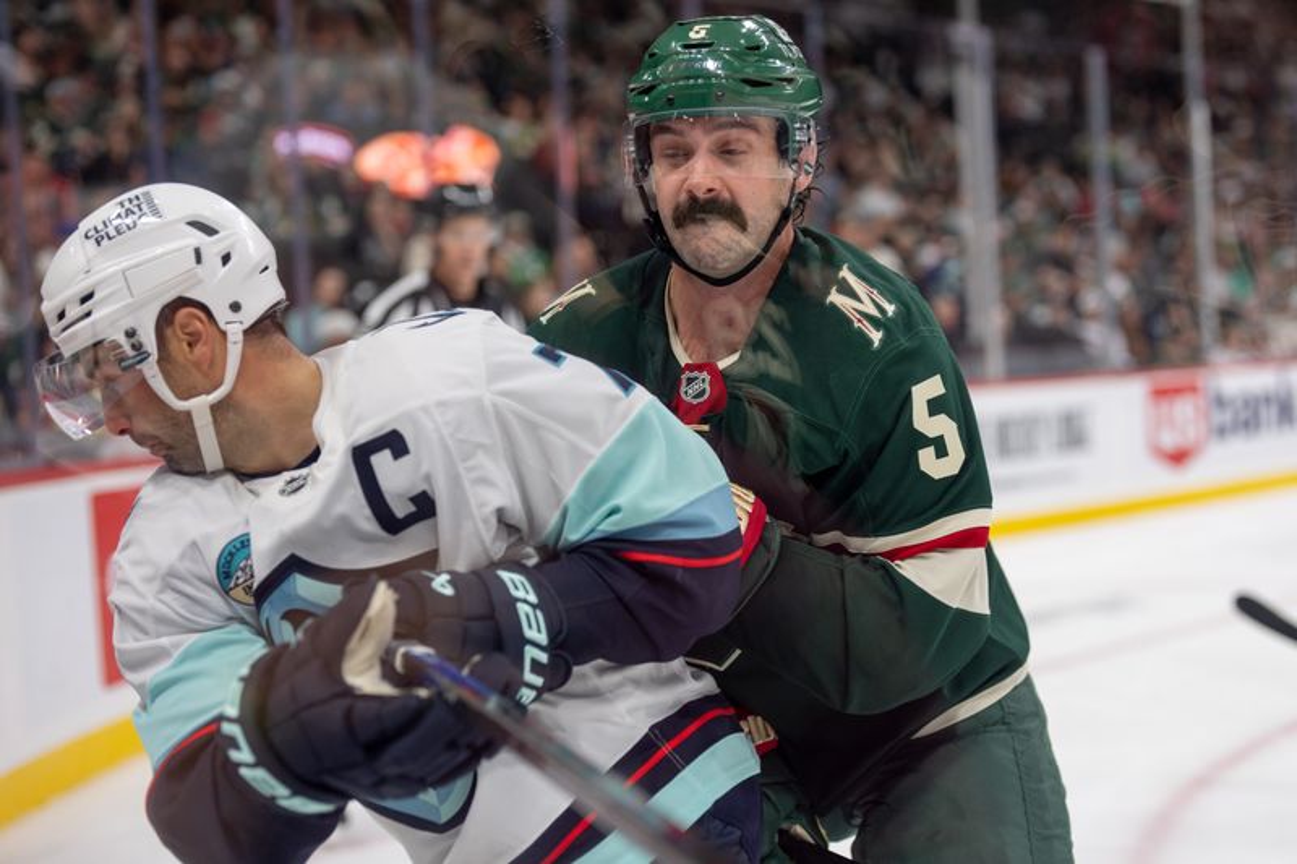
width of the black hockey glove located at [344, 717] in scene (meters): 0.20
the white hockey helmet located at [140, 287] width (real) (meters): 0.23
width across the hockey player in white jersey located at [380, 555] (meters): 0.64
